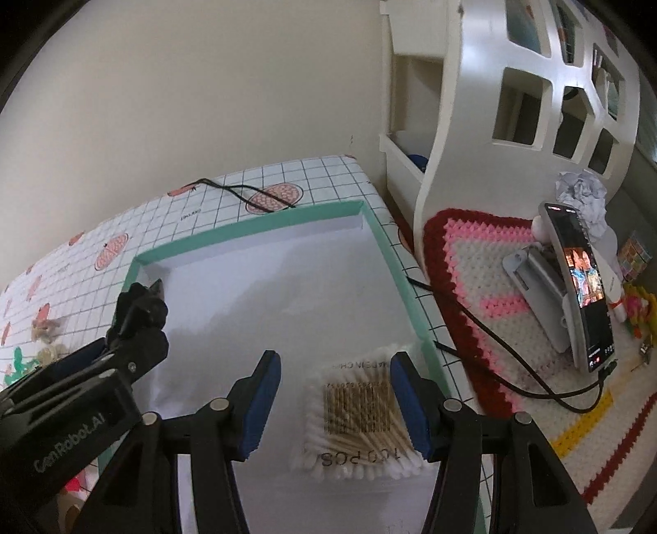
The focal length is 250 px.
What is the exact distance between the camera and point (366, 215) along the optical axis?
18.4cm

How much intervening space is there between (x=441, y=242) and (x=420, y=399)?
14.5 centimetres

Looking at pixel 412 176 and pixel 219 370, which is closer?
pixel 219 370

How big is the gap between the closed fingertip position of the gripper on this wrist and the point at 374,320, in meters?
0.037

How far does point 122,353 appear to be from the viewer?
0.251ft

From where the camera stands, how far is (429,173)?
15.1 cm

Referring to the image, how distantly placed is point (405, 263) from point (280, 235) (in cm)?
10.0

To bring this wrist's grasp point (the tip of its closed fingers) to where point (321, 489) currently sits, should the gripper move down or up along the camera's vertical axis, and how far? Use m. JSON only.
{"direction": "down", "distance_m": 0.063}

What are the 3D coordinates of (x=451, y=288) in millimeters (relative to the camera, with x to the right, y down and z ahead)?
(91, 1, 175)

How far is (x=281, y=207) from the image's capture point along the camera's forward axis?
9.43 inches

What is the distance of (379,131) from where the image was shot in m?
0.326

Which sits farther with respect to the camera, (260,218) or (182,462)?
(260,218)

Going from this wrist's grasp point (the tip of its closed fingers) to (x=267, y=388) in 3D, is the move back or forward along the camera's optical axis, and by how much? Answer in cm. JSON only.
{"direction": "back", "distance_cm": 3.7}

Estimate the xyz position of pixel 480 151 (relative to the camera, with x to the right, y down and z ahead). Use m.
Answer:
(0.103, -0.093, 0.133)

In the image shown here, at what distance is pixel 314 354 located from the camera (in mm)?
141

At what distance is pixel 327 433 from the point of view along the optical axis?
9.2 centimetres

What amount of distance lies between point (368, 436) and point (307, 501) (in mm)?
51

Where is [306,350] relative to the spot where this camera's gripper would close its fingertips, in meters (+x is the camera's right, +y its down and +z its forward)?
(-0.015, 0.000, 0.014)

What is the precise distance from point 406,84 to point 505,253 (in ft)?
0.914

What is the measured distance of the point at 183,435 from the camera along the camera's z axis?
0.062 m

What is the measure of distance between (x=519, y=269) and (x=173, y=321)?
282 millimetres

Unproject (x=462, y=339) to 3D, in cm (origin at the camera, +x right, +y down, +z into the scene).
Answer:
(8.8, 3.5, 15.1)

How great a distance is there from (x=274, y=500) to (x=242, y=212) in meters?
0.247

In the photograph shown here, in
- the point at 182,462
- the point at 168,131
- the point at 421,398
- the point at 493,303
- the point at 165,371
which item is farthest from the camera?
the point at 168,131

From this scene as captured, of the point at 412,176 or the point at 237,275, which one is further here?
the point at 412,176

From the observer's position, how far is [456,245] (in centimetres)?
18.4

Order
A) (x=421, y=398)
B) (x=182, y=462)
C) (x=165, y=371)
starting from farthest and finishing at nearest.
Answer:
(x=165, y=371), (x=182, y=462), (x=421, y=398)
